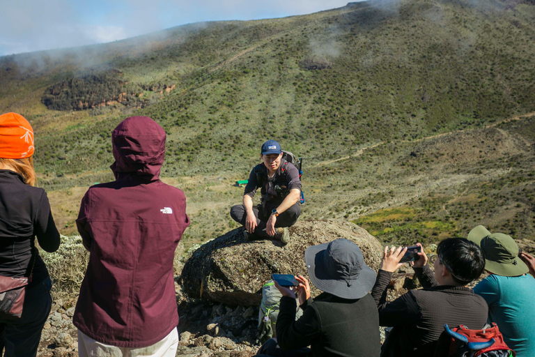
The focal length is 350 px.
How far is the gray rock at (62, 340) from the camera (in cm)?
423.0
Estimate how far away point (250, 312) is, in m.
4.605
